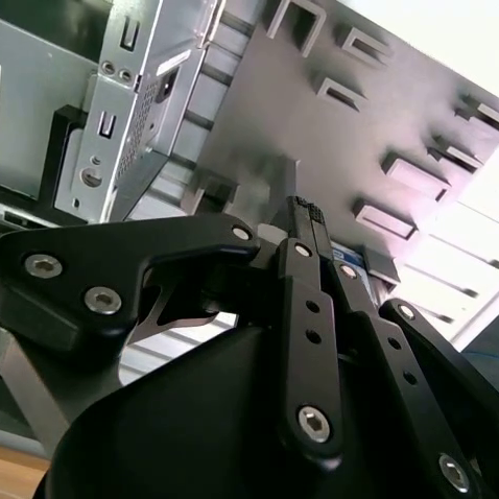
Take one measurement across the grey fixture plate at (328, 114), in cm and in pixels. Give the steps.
True size ≈ 21.2 cm
Opposite edges: (228, 91), (458, 194)
Size in pixels = √((458 - 228)² + (194 - 91)²) = 252 px
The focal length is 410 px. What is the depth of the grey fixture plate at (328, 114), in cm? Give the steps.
Depth = focal length × true size / size in pixels = 410 × 21.2 / 252 = 34.5 cm
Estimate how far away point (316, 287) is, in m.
0.11
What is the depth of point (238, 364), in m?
0.08
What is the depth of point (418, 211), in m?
0.37
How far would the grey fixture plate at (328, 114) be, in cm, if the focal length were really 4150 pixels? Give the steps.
Depth = focal length × true size / size in pixels = 4150 × 21.2 / 252 = 349.1 cm
